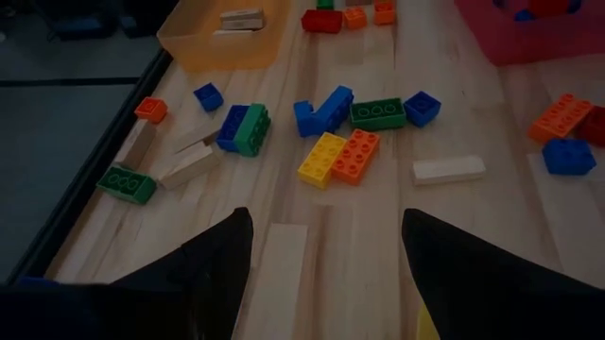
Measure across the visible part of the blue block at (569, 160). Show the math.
True span: about 3.6 cm
Edges: (569, 140), (569, 175)
Span in the image = 175 - 140 = 35 px
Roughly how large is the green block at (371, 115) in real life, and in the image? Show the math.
True span: about 6.6 cm
Edges: (350, 118), (405, 112)
Span in the image = sqrt((405 - 350)^2 + (118 - 112)^2) = 55 px
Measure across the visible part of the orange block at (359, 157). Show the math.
True span: about 3.3 cm
Edges: (343, 149), (369, 162)
Span in the image = sqrt((369 - 343)^2 + (162 - 149)^2) = 29 px
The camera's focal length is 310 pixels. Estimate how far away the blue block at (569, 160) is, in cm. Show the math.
Distance from the camera = focal length * true span / span in the image = 310 * 3.6 / 35 = 31.9 cm
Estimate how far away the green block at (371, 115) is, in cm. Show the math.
Distance from the camera = focal length * true span / span in the image = 310 * 6.6 / 55 = 37.2 cm
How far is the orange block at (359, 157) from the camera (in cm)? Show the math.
Distance from the camera = focal length * true span / span in the image = 310 * 3.3 / 29 = 35.3 cm
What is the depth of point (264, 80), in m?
0.477
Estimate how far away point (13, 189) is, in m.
1.609
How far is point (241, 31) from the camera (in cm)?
53.8
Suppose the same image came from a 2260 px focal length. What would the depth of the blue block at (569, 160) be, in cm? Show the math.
Distance from the camera = focal length * true span / span in the image = 2260 * 3.6 / 35 = 232.5 cm
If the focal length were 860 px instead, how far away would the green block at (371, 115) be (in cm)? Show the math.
Distance from the camera = focal length * true span / span in the image = 860 * 6.6 / 55 = 103.2 cm
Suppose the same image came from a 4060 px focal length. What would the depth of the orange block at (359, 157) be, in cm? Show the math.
Distance from the camera = focal length * true span / span in the image = 4060 * 3.3 / 29 = 462.0 cm
